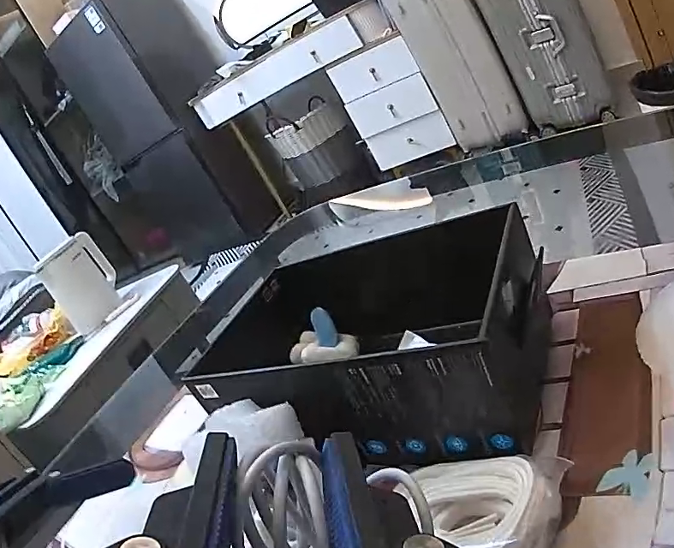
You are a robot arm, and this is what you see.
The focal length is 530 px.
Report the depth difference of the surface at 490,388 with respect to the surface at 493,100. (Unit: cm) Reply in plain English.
My estimate is -162 cm.
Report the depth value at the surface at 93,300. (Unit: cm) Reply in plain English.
Somewhere near 121 cm.
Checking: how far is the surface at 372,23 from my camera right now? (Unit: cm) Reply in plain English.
About 184 cm from the camera.
